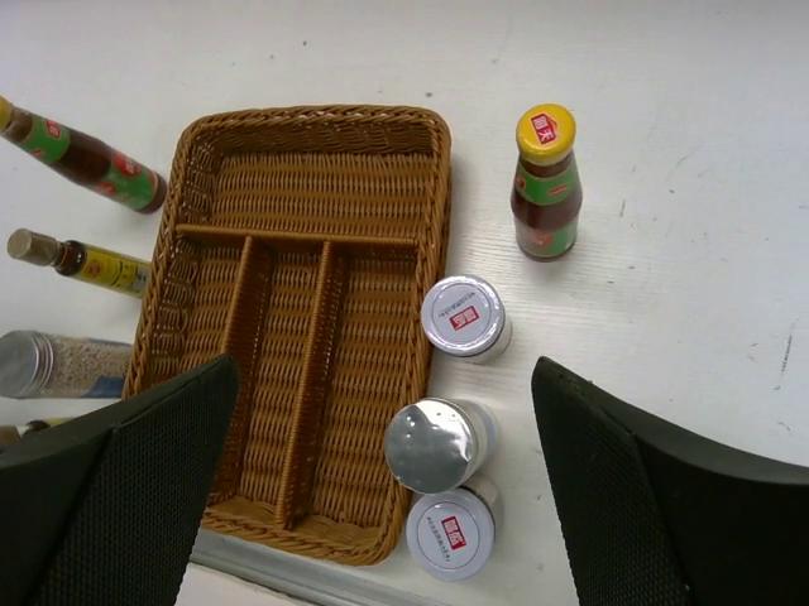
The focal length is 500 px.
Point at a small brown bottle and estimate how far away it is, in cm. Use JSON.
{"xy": [110, 270], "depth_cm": 50.1}
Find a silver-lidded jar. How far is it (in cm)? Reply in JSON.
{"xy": [439, 441], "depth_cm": 30.4}
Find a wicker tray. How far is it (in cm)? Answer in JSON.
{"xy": [301, 243], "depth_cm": 46.9}
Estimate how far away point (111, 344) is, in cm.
48.6
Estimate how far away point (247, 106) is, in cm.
57.9
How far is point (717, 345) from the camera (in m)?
0.402
